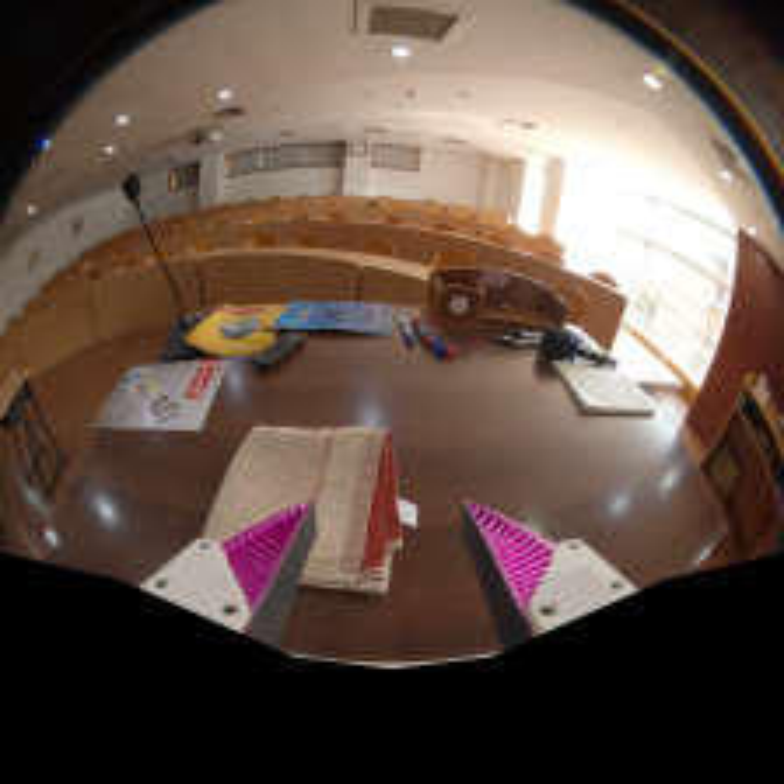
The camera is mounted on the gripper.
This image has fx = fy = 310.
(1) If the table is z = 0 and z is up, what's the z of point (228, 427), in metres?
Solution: Its height is 0.00 m.
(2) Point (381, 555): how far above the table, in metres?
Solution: Its height is 0.04 m.
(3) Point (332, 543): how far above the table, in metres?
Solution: It's 0.02 m up.
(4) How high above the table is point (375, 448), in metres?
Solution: It's 0.05 m up.
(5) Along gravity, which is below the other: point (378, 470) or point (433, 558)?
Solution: It's point (433, 558).
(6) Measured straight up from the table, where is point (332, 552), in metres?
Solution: It's 0.02 m up.
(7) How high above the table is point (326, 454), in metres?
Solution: Its height is 0.04 m.
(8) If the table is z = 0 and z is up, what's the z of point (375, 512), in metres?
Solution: Its height is 0.04 m.
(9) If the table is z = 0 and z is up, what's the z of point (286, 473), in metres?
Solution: Its height is 0.03 m.
